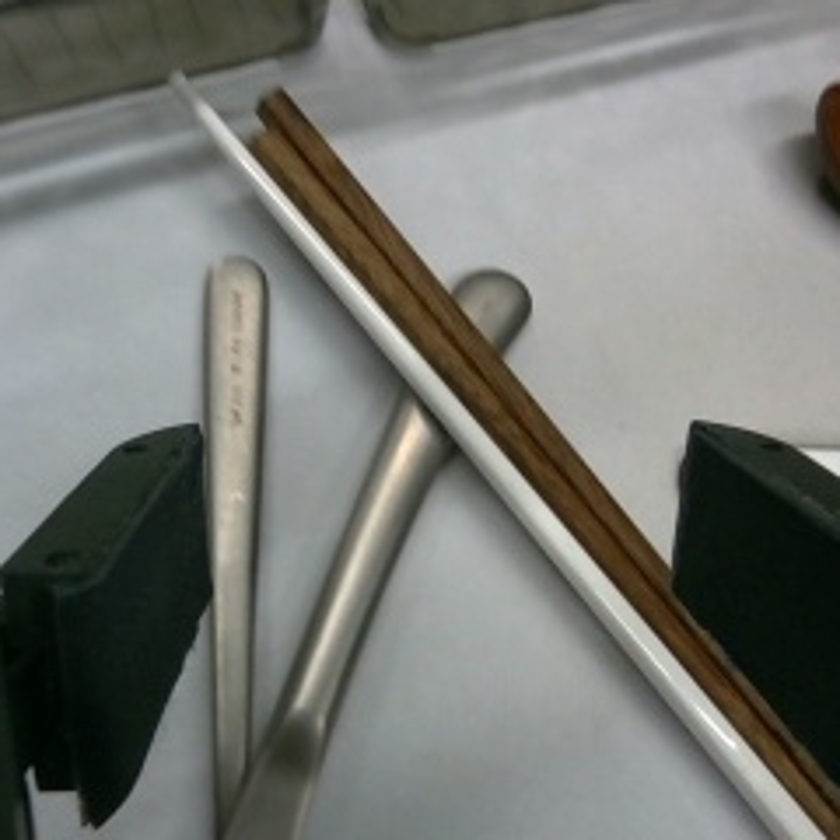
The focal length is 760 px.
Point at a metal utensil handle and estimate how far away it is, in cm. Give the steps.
Pixel: (239, 281)
Edge pixels: (236, 260), (236, 796)
Apparent size = 796 - 260 = 536 px
True size ≈ 10.5 cm
Distance from the camera = focal length × true size / apparent size = 760 × 10.5 / 536 = 14.9 cm
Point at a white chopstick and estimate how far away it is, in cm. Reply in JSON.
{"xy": [768, 796], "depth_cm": 15.6}
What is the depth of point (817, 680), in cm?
7.7
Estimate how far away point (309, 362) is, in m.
0.16
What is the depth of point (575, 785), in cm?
15.1
